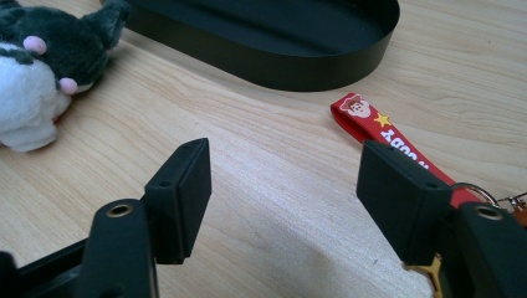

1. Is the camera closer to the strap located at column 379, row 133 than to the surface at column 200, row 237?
no
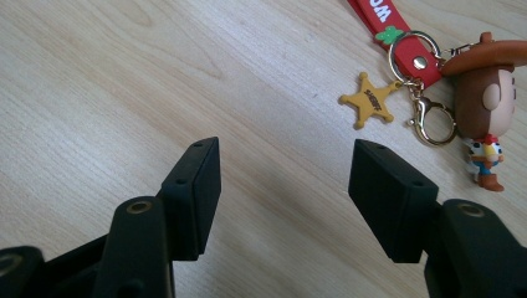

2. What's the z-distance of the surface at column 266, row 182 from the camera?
The depth is 14 cm.
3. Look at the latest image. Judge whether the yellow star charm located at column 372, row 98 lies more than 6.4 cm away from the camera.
yes
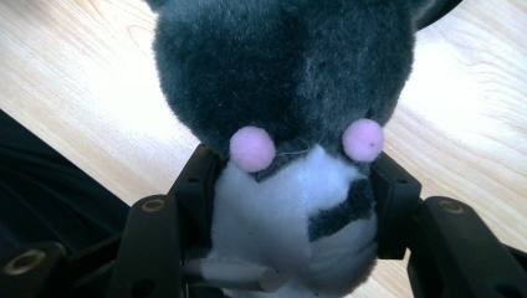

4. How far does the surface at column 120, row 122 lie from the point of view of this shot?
The depth is 25 cm.
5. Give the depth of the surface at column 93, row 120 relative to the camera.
About 25 cm.
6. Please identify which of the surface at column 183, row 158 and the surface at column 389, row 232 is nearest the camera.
That would be the surface at column 389, row 232.
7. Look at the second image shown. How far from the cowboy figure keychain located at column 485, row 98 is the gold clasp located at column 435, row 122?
My estimate is 3 cm.
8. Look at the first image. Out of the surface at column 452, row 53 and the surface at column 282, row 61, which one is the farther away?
That would be the surface at column 452, row 53.
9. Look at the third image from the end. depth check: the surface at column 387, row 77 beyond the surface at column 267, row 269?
yes
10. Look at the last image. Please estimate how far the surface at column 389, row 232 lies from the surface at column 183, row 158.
Just about 21 cm.
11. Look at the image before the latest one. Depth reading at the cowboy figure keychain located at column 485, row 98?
Its depth is about 12 cm.
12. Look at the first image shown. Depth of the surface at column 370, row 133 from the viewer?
Depth: 15 cm.
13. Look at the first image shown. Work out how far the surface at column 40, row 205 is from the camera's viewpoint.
Roughly 14 cm.
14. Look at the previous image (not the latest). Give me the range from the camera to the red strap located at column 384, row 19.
The camera is 15 cm from the red strap located at column 384, row 19.
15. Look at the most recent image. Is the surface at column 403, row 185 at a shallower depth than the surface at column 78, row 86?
yes
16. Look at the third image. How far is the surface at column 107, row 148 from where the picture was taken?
I'd estimate 26 cm.
